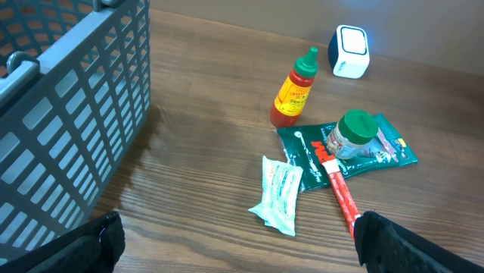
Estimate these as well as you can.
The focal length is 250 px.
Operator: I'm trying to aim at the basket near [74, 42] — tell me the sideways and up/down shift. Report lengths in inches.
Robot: left 5.1 inches and up 2.2 inches
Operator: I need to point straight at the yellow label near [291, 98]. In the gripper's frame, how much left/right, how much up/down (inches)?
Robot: right 3.6 inches and down 2.6 inches
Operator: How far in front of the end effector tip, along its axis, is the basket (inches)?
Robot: 5.1 inches
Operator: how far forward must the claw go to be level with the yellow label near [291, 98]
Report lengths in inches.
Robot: 14.8 inches
